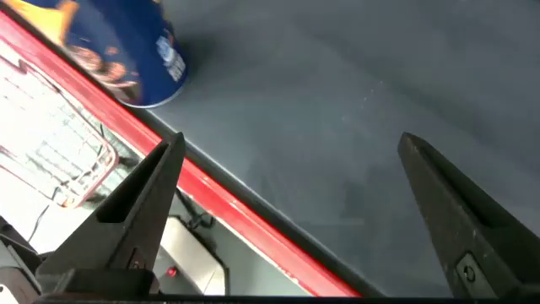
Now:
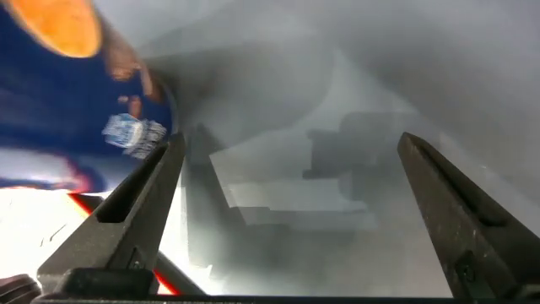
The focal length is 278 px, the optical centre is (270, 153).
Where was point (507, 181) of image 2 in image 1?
[395, 80]
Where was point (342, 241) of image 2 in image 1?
[288, 118]
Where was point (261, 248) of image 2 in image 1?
[237, 125]
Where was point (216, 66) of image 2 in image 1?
[208, 27]
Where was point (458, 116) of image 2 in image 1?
[361, 46]
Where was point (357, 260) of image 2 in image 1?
[298, 128]
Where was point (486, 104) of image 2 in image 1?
[379, 38]
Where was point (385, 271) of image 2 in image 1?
[316, 134]
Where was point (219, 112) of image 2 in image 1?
[210, 52]
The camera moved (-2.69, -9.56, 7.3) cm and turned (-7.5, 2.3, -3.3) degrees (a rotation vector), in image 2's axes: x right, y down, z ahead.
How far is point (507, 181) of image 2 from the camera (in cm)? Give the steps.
Same point in image 1: (395, 80)
Lens distortion: small
Corrected for the turn = (395, 80) rotated by (7.5, -2.3, 3.3) degrees = (392, 49)
Shift in y = 49 - 181 = -132 px
Pixels from centre = 49 - 153 = -104 px
Depth = (focal length × move down - pixels from centre × move ahead) / shift = (278 × (-9.56) - (-104) × 7.3) / (-132) = (-2657.68 - (-759.2)) / (-132) = -1898.48 / (-132) = 14.4 cm
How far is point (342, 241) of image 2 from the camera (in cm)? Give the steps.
Same point in image 1: (288, 118)
Lens distortion: small
Corrected for the turn = (288, 118) rotated by (7.5, -2.3, 3.3) degrees = (280, 81)
Shift in y = 81 - 241 = -160 px
Pixels from centre = 81 - 153 = -72 px
Depth = (focal length × move down - pixels from centre × move ahead) / shift = (278 × (-9.56) - (-72) × 7.3) / (-160) = (-2657.68 - (-525.6)) / (-160) = -2132.08 / (-160) = 13.3 cm
